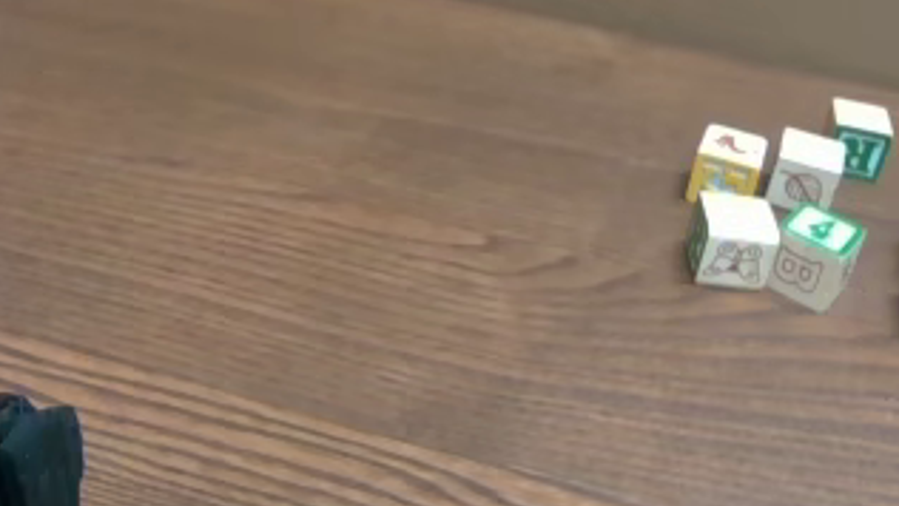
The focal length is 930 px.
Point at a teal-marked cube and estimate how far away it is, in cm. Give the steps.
Location: (860, 120)
Edge pixels: (852, 178), (867, 103)
Apparent size = sqrt((867 - 852)^2 + (178 - 103)^2) = 76 px
Actual size: about 4.2 cm
Depth = focal length * actual size / apparent size = 930 * 4.2 / 76 = 51.4 cm
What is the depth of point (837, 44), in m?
0.613
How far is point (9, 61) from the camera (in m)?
0.496
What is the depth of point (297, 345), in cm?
34.0
